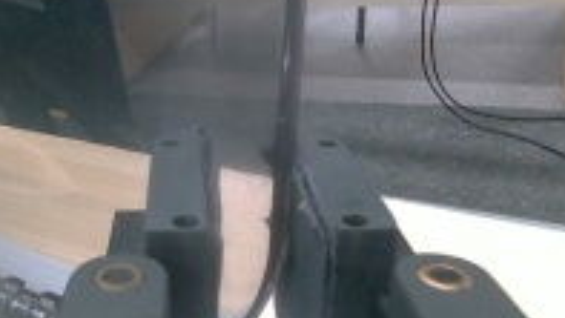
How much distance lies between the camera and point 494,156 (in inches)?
51.79

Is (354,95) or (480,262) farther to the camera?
(354,95)

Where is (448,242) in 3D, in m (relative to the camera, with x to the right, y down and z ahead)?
(0.070, 0.036, 0.284)

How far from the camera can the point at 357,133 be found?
146.1 centimetres

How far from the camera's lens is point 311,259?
82mm

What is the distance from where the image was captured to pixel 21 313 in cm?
11.7

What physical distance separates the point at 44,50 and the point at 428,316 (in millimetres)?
114

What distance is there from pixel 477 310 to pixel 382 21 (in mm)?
1818

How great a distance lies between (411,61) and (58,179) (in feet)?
5.11

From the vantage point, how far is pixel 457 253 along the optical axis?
0.28 m

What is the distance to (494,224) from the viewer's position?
288mm

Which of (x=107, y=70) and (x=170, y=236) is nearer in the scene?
(x=170, y=236)

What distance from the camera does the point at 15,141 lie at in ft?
0.51

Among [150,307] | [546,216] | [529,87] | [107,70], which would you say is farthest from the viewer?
[529,87]

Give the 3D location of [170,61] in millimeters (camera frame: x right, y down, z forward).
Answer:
(-20, -17, 106)

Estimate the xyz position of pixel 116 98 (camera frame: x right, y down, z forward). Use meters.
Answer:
(-0.035, -0.012, 0.125)

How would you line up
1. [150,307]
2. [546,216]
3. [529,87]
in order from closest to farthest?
1. [150,307]
2. [546,216]
3. [529,87]

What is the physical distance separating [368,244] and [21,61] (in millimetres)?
114

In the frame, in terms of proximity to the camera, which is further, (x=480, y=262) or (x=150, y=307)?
(x=480, y=262)

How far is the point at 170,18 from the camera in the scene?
10.3 cm

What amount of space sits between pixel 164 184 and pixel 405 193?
1.23 metres

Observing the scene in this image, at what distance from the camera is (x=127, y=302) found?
6.4 cm
